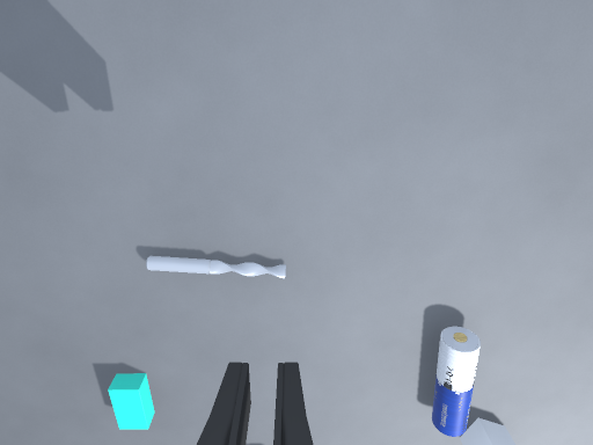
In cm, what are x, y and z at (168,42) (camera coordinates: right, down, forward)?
(-5.3, -7.5, 15.2)

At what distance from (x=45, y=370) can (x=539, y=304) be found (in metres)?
0.299

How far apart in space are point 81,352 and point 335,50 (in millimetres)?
220

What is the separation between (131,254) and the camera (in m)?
0.193

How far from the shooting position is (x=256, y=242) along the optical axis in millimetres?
191

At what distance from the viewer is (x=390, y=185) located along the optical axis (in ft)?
0.590

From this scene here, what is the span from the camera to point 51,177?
175mm

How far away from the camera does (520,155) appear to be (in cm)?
17.5

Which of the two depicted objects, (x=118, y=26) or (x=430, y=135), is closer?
(x=118, y=26)

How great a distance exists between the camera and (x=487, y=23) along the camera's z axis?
151 mm

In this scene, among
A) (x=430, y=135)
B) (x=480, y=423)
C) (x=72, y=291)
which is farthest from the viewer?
(x=480, y=423)

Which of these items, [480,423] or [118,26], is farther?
[480,423]

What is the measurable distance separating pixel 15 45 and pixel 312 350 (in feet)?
0.688

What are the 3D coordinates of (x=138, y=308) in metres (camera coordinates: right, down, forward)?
(-0.090, 0.049, 0.207)

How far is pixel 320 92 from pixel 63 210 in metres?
0.138

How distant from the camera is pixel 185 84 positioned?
0.520ft

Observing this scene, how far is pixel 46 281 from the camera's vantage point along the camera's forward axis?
0.651 feet

